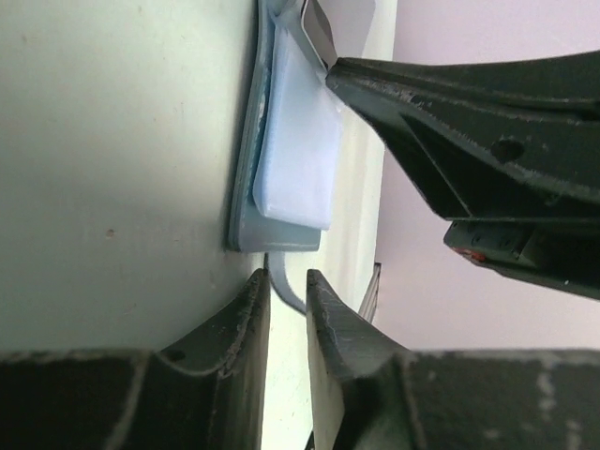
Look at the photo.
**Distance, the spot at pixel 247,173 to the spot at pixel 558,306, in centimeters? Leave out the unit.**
64.8

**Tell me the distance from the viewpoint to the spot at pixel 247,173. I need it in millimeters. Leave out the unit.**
124

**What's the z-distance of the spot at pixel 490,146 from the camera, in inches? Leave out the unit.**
4.7

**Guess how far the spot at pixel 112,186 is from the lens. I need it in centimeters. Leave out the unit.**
7.5

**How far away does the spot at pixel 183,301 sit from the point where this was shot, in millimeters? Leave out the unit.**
105

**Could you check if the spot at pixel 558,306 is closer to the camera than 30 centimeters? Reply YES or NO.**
NO

